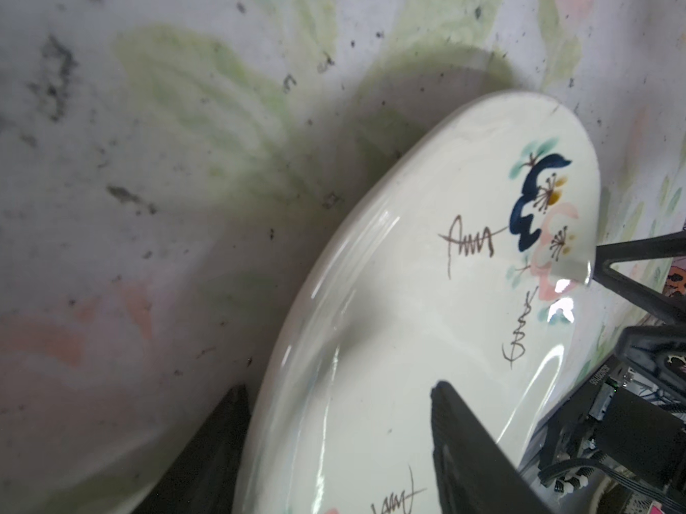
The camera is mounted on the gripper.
How far must the fingertips go to be at the white plate seen at (427, 300)?
(A) 2 inches
(B) 8 inches
(C) 4 inches
-> A
